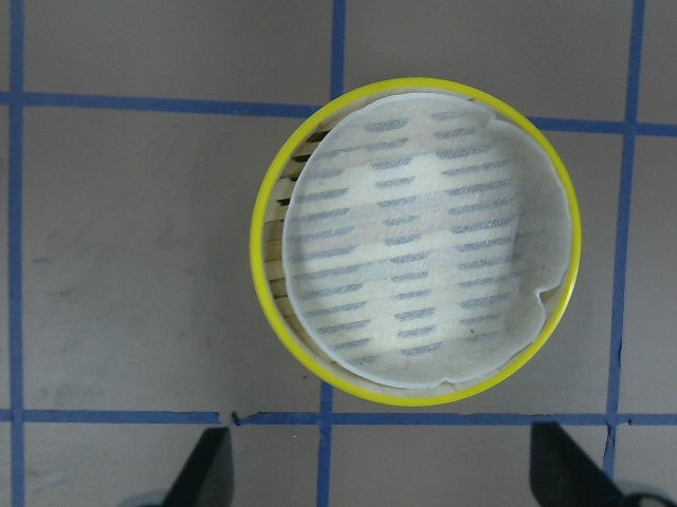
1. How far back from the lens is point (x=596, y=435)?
40.5 centimetres
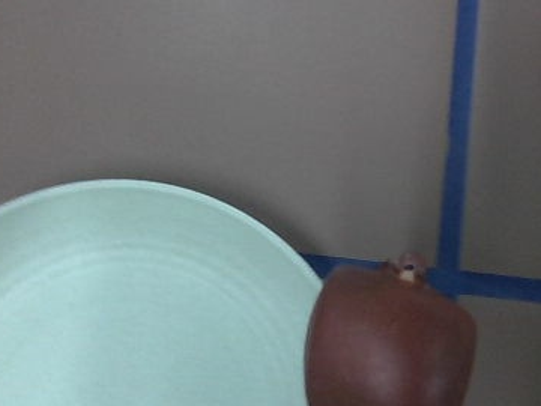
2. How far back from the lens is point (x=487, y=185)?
29.8 centimetres
